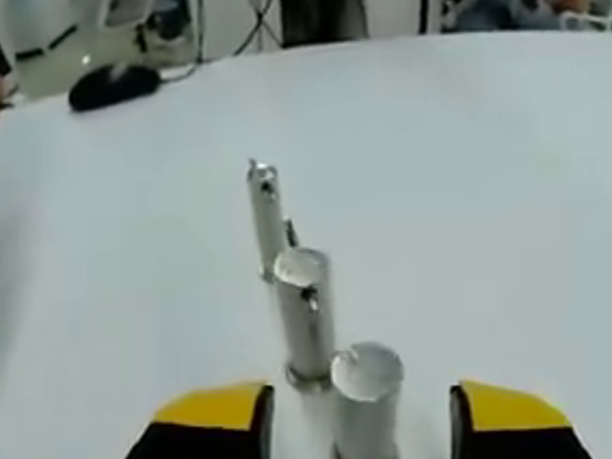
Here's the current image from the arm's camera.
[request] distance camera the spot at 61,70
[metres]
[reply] Somewhere near 3.06 m.
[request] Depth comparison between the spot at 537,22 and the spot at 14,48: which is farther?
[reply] Looks like the spot at 14,48.
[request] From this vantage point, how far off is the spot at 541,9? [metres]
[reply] I'd estimate 1.57 m.
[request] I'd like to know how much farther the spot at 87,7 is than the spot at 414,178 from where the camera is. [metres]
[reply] Looks like 3.80 m.
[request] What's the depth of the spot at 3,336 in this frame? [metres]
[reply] About 0.21 m from the camera.
